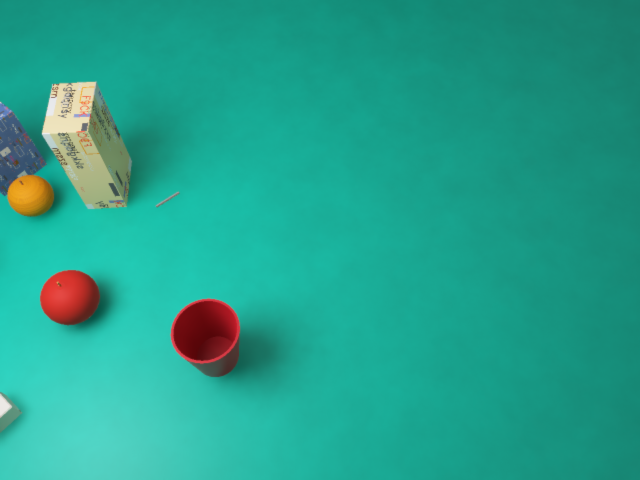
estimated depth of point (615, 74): 102.6 centimetres
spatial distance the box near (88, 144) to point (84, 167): 5.1 centimetres
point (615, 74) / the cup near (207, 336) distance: 82.0 centimetres
